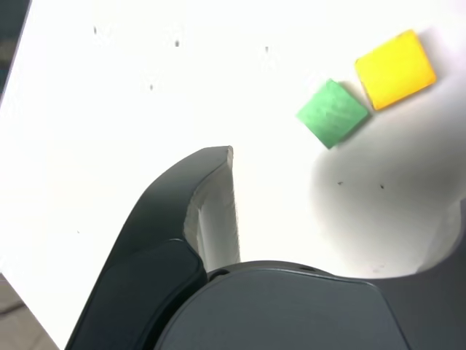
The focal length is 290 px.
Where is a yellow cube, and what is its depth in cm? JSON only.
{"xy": [395, 71], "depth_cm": 20.0}
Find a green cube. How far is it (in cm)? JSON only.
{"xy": [332, 113], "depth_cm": 22.0}
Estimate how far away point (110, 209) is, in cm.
40.1
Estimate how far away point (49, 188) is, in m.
0.450
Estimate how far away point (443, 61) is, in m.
0.216
